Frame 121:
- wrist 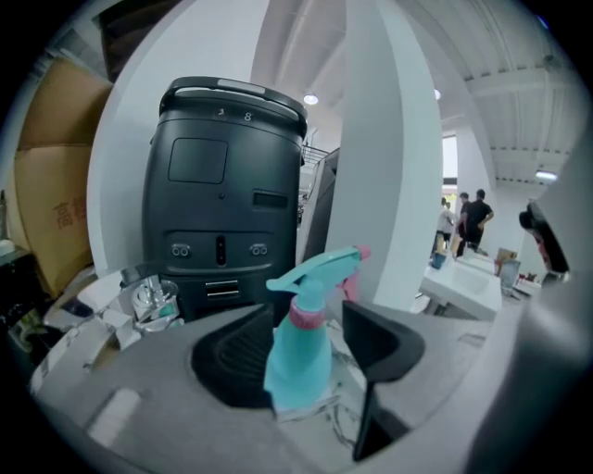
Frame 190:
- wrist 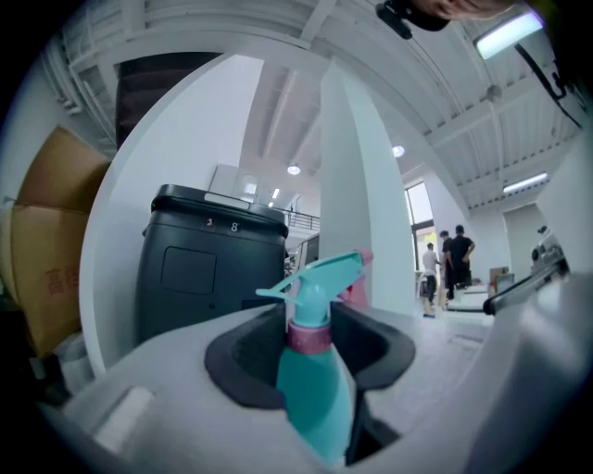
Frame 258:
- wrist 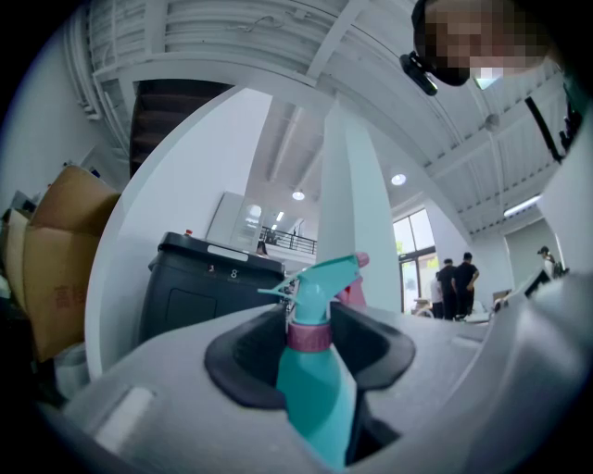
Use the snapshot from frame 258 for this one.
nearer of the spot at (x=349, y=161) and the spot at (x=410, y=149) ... the spot at (x=349, y=161)
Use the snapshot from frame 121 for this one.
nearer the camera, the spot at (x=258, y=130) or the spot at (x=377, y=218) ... the spot at (x=377, y=218)
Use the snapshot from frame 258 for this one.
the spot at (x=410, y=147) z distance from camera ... 129.7 cm
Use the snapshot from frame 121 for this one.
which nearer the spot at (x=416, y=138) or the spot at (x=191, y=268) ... the spot at (x=416, y=138)
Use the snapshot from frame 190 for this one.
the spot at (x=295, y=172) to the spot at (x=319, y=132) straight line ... 197.7 cm
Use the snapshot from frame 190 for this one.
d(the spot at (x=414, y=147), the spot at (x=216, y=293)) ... 627.2 cm
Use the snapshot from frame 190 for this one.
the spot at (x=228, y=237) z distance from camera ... 42.3 cm
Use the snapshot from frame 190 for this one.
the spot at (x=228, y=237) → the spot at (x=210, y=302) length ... 21.0 cm
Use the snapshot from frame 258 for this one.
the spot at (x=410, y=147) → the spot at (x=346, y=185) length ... 169.7 cm
